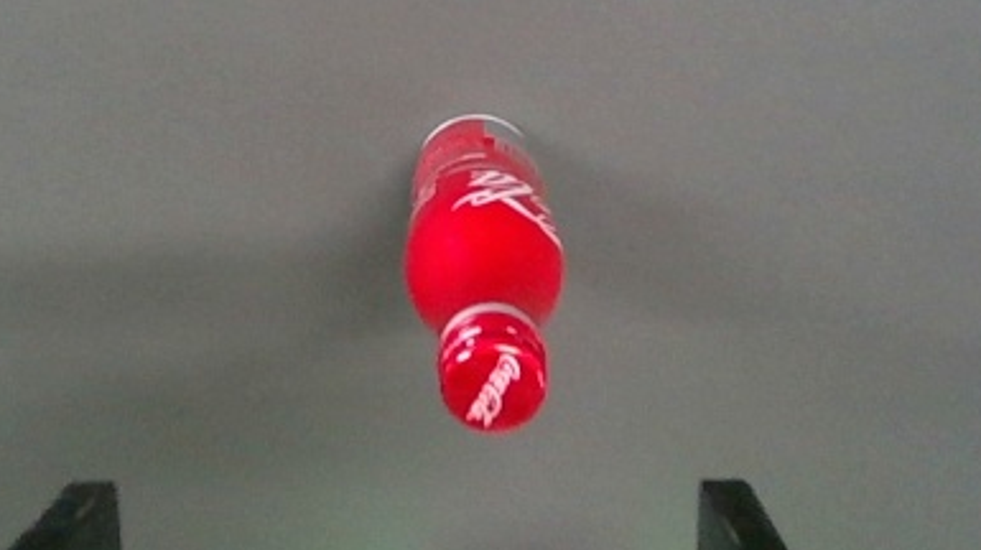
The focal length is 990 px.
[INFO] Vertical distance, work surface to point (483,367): 185 millimeters.
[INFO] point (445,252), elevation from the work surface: 125 millimeters.
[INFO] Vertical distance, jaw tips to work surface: 267 millimeters.
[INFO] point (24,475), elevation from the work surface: 0 millimeters.
